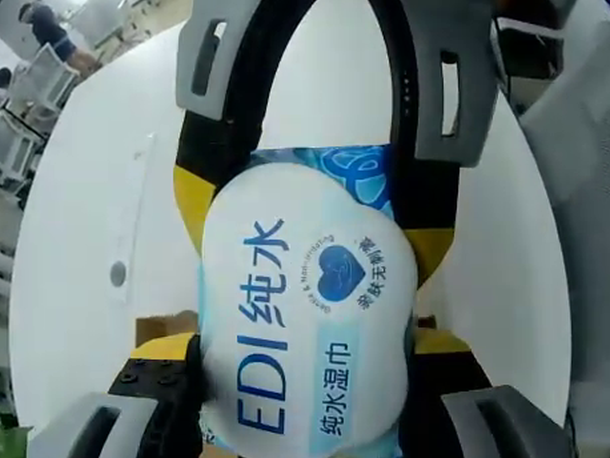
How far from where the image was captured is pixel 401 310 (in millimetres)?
81

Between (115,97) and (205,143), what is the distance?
699 mm

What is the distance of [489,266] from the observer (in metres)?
0.25

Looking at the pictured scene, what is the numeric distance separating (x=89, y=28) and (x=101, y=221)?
3227 mm

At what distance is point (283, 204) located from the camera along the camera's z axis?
0.09 metres

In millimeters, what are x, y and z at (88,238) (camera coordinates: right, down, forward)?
(-394, 26, 404)

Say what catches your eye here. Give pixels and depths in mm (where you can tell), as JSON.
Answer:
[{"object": "person", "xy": [52, 28]}, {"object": "soft white-and-blue wet wipes pack", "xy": [300, 314], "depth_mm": 83}]

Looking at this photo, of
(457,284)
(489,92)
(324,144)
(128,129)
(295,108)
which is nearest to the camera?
(489,92)

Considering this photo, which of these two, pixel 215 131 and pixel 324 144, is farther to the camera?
pixel 324 144

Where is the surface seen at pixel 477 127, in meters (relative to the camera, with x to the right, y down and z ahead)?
(0.051, -0.029, 0.067)

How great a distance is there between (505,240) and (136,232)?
491 millimetres

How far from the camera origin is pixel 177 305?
32.2 centimetres

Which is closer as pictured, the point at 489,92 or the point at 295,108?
the point at 489,92

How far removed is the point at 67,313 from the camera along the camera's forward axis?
0.37 metres

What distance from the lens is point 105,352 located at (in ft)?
1.07

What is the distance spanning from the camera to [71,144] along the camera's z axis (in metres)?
0.54

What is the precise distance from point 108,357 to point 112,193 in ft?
0.94

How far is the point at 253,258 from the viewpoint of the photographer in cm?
9.0
